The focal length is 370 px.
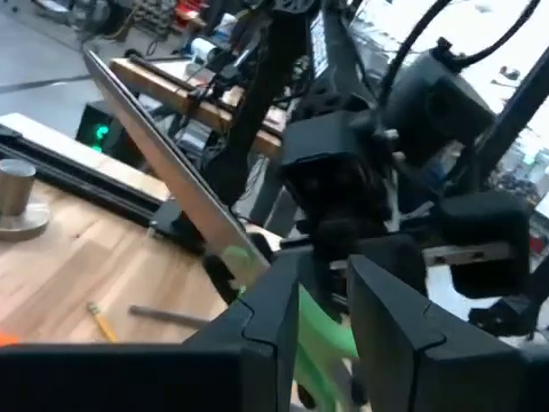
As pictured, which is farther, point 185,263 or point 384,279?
point 185,263

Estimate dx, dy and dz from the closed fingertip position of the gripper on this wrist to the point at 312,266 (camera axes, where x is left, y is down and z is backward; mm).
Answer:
(-6, 14, -101)

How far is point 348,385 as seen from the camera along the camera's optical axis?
6.25 inches

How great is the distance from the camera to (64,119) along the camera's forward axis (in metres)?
2.78

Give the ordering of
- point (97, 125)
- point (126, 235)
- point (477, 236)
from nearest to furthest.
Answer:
point (477, 236)
point (126, 235)
point (97, 125)

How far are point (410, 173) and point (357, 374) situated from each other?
5.05 inches

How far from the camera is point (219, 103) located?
1.73 metres

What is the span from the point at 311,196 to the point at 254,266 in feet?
0.29

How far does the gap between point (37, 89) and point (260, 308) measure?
3.56m

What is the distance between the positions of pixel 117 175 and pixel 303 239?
23.18 inches

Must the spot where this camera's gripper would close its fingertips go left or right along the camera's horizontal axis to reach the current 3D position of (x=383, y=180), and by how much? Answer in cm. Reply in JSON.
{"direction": "right", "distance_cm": 4.9}

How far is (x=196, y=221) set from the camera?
0.442 feet

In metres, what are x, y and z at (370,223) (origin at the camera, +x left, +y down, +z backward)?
(-0.056, 0.010, -0.214)

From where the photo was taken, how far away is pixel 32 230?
0.49 metres

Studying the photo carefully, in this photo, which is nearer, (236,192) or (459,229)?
(459,229)

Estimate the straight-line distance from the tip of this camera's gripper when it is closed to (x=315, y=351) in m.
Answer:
0.05

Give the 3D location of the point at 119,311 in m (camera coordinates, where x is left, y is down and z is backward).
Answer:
(0.186, 0.128, -0.455)

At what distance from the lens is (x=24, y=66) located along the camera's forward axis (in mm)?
3240

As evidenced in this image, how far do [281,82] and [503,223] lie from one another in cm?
40.9

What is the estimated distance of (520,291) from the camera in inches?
7.74

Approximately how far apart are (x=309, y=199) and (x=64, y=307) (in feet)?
1.15

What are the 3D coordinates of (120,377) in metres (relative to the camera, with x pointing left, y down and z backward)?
(0.014, 0.016, -0.035)

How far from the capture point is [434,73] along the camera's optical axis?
0.23m

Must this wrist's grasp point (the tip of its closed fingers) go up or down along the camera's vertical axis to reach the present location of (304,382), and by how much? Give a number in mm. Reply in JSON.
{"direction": "down", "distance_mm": 54}

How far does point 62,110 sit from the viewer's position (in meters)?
2.89

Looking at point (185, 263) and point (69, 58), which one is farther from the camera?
point (69, 58)

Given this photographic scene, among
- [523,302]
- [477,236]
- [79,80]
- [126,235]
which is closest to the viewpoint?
[477,236]
